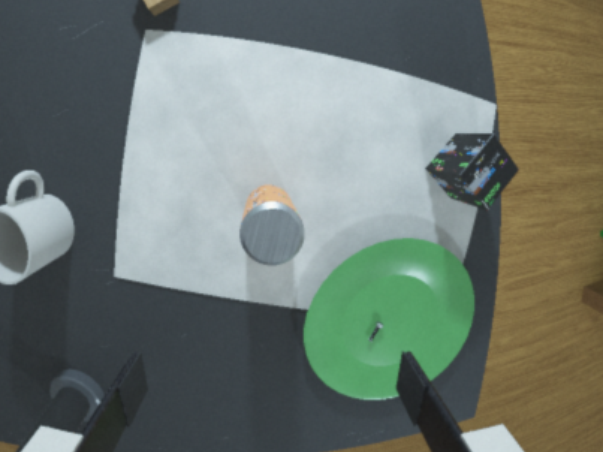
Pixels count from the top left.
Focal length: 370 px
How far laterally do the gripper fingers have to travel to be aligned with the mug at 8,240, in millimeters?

My estimate is 332mm to the left.

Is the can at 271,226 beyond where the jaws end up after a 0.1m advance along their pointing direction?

yep

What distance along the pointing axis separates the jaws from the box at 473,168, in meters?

The box at 473,168: 0.229m.

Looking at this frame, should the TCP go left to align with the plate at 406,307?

nope

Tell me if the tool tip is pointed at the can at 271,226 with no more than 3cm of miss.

yep

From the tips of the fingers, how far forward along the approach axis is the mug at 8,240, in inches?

10.4in or so.

